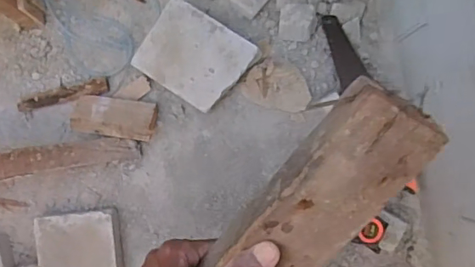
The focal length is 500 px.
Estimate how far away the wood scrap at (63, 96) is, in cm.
129.1
